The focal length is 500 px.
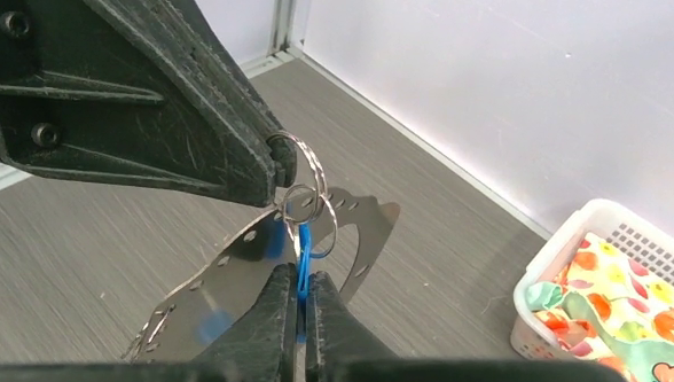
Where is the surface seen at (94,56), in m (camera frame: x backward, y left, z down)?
(-0.127, 0.063, -0.035)

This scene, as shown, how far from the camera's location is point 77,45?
12.8 cm

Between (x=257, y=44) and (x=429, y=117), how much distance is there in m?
0.369

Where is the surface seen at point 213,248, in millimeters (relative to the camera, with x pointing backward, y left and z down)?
(-634, 160, 75)

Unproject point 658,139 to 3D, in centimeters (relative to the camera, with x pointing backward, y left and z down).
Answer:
(-63.1, -39.6, -6.3)

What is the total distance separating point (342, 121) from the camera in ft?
2.805

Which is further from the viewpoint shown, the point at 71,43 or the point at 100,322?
the point at 100,322

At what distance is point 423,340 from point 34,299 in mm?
460

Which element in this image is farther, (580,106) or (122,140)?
(580,106)

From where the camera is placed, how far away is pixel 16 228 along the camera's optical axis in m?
0.594

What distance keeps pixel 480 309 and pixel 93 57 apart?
61.4 centimetres

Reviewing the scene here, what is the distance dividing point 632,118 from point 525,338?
308mm

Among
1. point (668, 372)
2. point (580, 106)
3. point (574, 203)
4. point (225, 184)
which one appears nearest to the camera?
point (225, 184)

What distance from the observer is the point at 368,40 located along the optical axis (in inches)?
34.25

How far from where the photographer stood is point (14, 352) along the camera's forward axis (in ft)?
1.630

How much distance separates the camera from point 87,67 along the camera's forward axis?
0.130 m

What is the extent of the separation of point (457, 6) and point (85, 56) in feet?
2.258

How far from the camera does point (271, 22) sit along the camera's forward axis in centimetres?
96.6

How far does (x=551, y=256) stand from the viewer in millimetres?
604

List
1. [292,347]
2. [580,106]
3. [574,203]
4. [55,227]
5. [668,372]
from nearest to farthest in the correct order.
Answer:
1. [292,347]
2. [668,372]
3. [55,227]
4. [580,106]
5. [574,203]

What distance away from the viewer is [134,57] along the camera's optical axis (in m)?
0.123

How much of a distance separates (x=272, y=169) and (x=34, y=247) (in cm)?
58.5

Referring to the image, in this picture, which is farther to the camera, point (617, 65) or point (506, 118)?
point (506, 118)
